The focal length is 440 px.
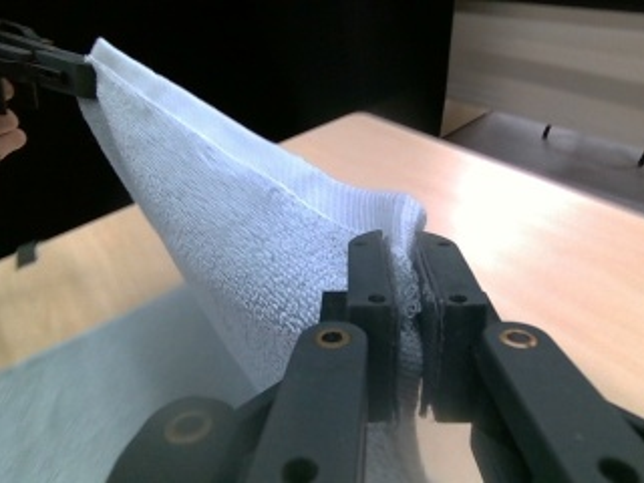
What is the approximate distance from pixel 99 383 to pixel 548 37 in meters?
1.562

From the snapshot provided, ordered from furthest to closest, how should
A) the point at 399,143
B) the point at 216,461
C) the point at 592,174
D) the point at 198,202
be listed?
the point at 592,174, the point at 399,143, the point at 198,202, the point at 216,461

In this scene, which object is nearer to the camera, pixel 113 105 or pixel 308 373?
pixel 308 373

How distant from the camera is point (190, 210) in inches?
7.37

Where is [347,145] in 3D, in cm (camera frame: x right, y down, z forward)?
(3.9, -14.4, 65.9)

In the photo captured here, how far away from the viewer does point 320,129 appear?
72.2 cm

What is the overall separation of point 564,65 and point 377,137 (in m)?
1.074

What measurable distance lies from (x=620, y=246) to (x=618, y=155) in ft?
5.446

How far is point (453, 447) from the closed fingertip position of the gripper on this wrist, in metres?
0.227

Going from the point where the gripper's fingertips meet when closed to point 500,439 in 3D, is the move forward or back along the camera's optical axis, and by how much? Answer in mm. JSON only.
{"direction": "back", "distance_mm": 47}

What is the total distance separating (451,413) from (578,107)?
162.7 centimetres

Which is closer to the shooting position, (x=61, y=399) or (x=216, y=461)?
(x=216, y=461)

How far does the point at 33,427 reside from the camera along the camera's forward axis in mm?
352

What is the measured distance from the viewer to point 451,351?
0.075 metres

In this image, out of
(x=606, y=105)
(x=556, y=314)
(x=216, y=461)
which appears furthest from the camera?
(x=606, y=105)

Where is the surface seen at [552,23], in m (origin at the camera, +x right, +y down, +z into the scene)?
(0.736, -0.698, 1.329)

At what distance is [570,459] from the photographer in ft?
0.143

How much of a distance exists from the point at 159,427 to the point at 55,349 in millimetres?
431

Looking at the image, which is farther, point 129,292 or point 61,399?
point 129,292

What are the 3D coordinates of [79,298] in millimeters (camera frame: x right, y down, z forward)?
(-248, 59, 470)

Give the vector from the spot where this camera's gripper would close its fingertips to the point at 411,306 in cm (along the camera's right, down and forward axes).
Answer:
(0.1, 0.5, -1.9)

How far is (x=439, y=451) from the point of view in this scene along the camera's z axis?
0.284m

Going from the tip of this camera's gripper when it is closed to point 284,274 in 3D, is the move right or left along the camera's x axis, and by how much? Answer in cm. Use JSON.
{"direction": "left", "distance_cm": 2.9}

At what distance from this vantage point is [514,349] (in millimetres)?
63

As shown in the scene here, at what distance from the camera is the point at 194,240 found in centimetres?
17.9

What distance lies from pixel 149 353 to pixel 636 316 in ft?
1.362

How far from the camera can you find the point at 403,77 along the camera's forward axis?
1309 mm
